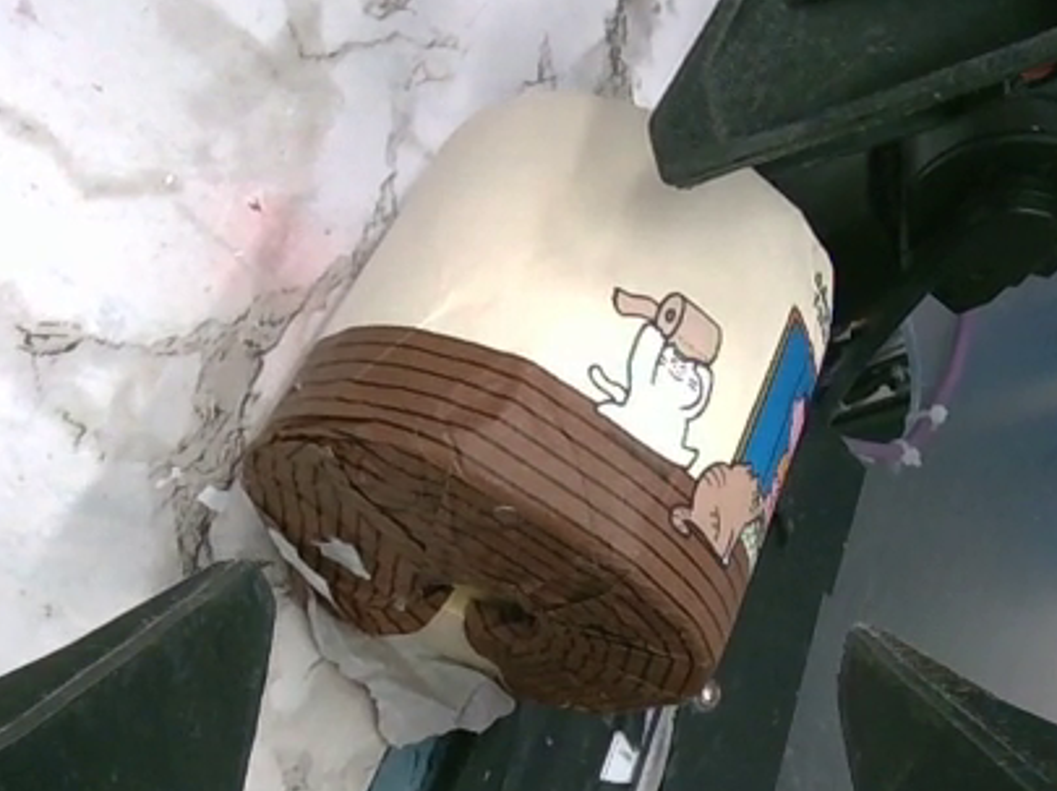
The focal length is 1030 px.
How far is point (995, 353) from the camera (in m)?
0.539
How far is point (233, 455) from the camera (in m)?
0.255
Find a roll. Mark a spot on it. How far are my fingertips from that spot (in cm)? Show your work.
Where the fingertips would meet: at (542, 653), depth ≈ 14.9 cm
Roll: at (536, 432), depth ≈ 19.1 cm
Forward = object depth - fingertip depth = 19.1 - 14.9 = 4.2 cm
Right of the fingertips ≈ -0.3 cm
Down from the fingertips ≈ -3.6 cm
Distance = √(forward² + right² + down²) = √(4.2² + (-0.3)² + (-3.6)²) = 5.5 cm
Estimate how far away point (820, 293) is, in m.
0.249
